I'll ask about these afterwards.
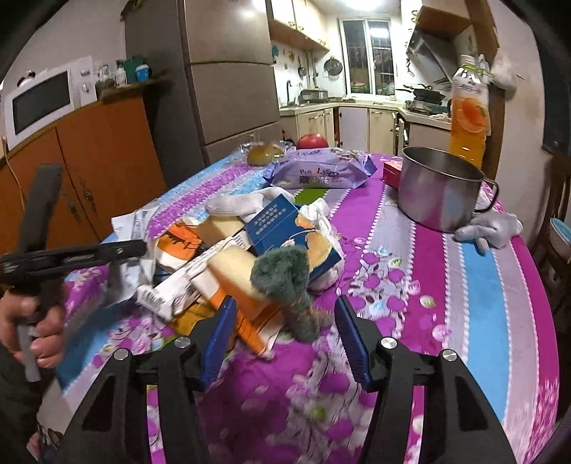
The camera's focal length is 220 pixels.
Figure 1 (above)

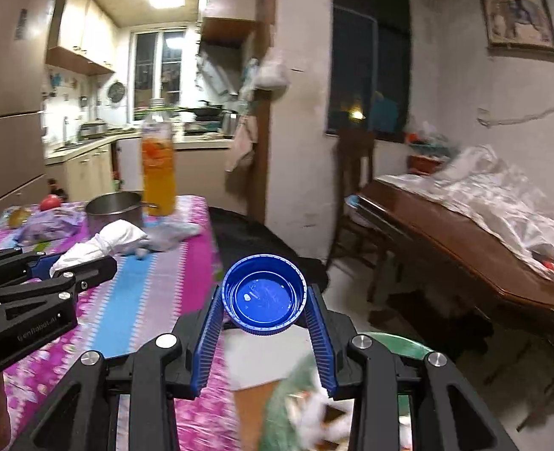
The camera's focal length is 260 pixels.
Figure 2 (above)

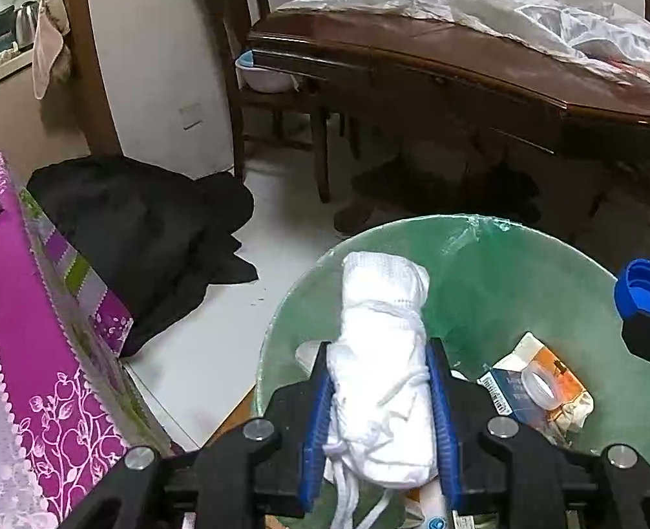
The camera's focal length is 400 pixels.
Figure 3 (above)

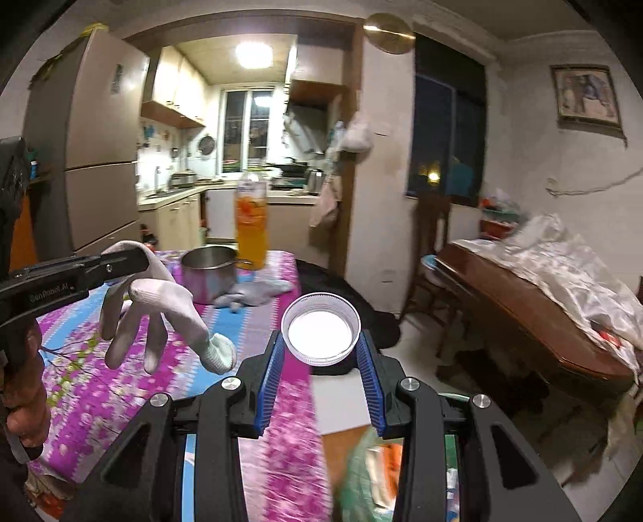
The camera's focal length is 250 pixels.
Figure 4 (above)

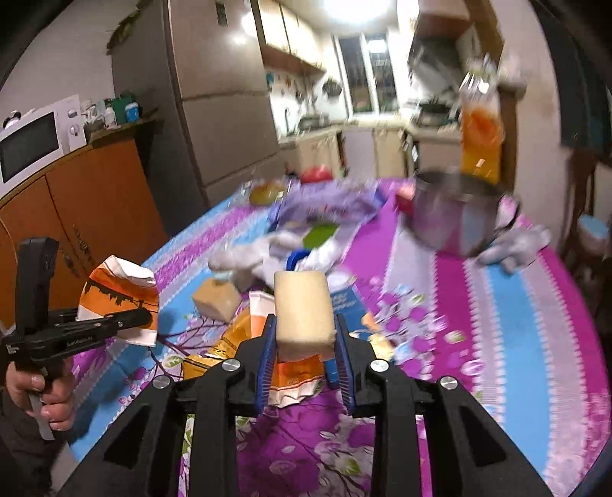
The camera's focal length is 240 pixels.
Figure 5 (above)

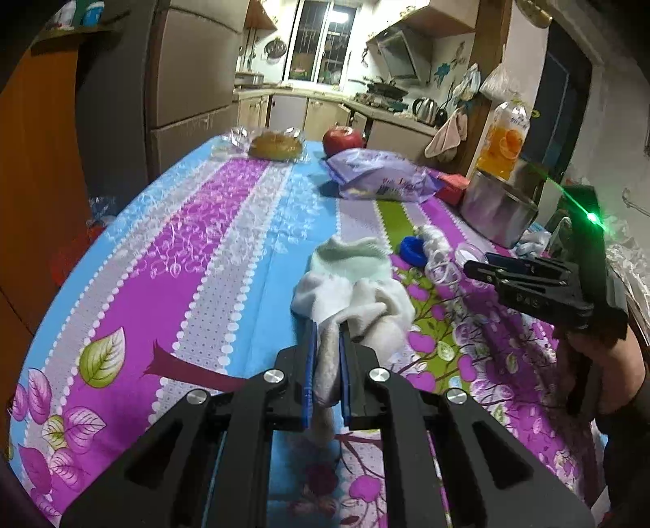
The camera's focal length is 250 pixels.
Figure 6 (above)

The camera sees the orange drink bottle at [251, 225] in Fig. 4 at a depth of 62 cm.
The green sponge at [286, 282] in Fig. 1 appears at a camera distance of 12 cm.
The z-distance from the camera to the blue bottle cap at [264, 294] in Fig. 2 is 13 cm.
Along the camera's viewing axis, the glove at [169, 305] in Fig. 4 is 15 cm out.
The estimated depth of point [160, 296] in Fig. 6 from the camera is 16 cm.
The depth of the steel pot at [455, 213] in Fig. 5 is 24 cm.
